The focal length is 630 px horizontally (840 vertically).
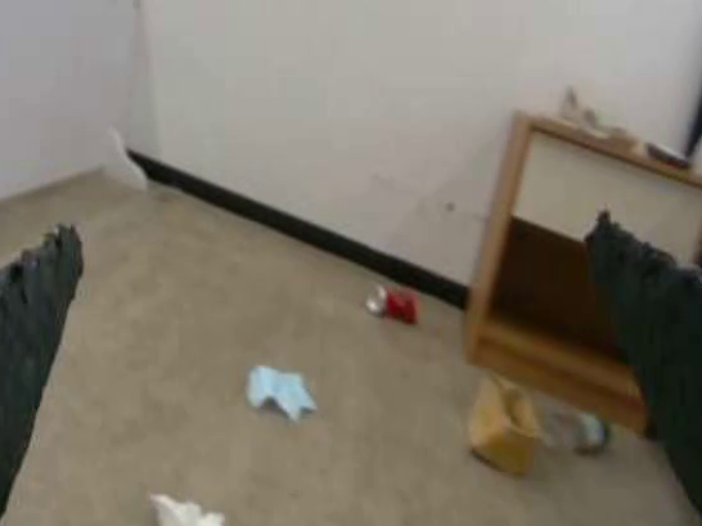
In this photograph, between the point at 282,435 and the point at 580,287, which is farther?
the point at 580,287

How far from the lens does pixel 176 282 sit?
1.32m

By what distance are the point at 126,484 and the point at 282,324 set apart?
55.6 centimetres

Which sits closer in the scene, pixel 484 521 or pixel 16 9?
pixel 484 521

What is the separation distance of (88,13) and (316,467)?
1073 millimetres

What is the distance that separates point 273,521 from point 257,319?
50.9 centimetres

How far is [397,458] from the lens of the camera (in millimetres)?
1052

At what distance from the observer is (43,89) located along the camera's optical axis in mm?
1377

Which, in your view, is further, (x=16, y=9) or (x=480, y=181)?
(x=480, y=181)

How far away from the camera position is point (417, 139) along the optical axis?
1709mm

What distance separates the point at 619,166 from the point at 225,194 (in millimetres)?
1025

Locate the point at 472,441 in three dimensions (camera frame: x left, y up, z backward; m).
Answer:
(-0.212, -0.238, -1.141)

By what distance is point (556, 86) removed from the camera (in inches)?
64.47

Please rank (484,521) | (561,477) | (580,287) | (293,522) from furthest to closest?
1. (580,287)
2. (561,477)
3. (484,521)
4. (293,522)

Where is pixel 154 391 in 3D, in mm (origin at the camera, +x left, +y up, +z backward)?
(314, -153, -965)

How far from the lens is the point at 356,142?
173.1cm

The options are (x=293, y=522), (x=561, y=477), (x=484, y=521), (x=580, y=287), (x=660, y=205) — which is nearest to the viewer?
(x=293, y=522)

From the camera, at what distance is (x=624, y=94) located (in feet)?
5.31

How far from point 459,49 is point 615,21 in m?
0.37

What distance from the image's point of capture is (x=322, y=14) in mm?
1694

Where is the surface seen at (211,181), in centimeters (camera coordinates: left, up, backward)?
(41.7, 18.1, -180.7)

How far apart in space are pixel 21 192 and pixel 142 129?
493 mm

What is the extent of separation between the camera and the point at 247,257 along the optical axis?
1554 mm
